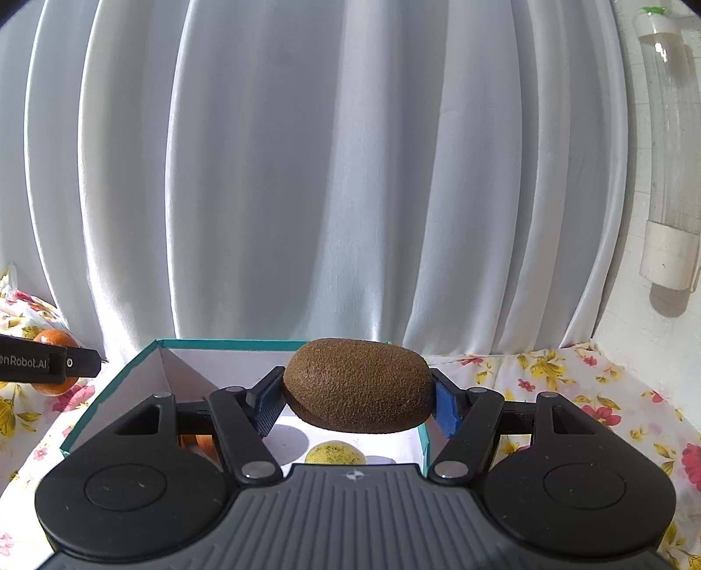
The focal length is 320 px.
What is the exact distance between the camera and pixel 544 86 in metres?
0.325

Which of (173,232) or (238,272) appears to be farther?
(238,272)

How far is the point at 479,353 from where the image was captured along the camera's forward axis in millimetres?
503

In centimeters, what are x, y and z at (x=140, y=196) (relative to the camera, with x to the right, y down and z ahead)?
(-28.9, -13.3, 35.6)

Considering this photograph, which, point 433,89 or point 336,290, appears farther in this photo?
point 336,290

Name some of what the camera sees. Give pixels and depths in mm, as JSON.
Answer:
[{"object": "kiwi", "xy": [357, 386], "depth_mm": 112}]

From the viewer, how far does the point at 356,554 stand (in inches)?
1.45

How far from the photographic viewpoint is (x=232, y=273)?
0.413 m

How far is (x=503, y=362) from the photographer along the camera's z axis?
1.586ft

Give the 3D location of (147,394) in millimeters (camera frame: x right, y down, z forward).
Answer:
(-240, 115, 310)

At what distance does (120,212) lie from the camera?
13.92 inches

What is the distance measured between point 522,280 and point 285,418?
15.17 inches

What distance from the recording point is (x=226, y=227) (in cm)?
38.5

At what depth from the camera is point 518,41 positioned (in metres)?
0.305

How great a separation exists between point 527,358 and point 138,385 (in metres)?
0.570

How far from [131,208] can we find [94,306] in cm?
21.3

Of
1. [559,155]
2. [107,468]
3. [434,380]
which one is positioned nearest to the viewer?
[107,468]

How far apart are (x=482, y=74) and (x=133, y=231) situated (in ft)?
1.677
